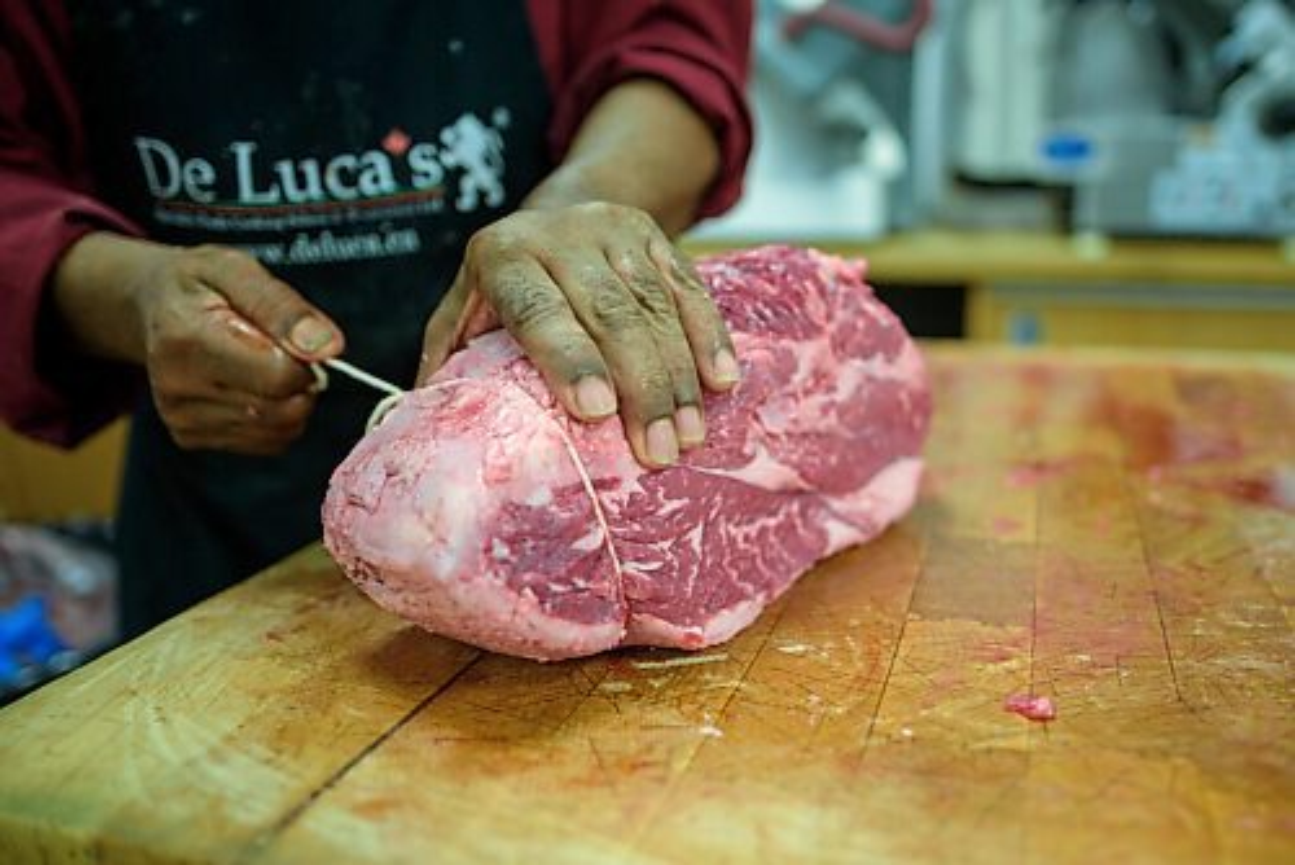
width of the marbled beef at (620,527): 19 centimetres
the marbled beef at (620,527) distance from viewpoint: 99 centimetres
